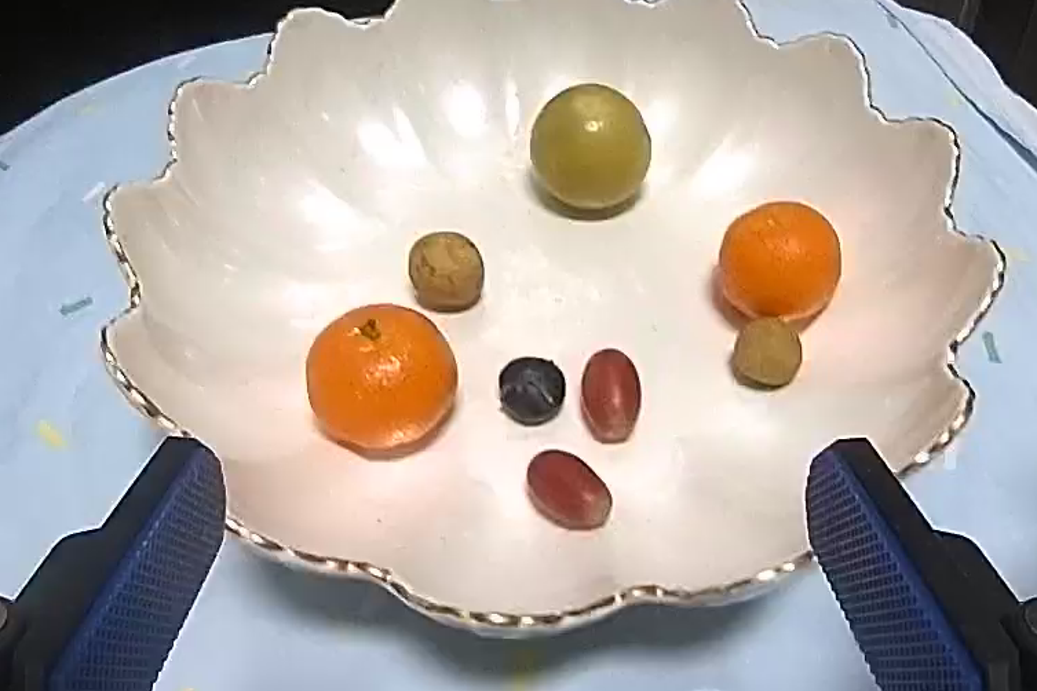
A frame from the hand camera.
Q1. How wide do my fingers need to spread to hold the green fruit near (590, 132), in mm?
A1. 45mm.

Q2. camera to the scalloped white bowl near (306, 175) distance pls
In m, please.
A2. 0.322m.

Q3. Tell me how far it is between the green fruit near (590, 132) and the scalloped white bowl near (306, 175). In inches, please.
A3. 4.4in.

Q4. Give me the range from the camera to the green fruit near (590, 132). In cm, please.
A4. 31.1cm.

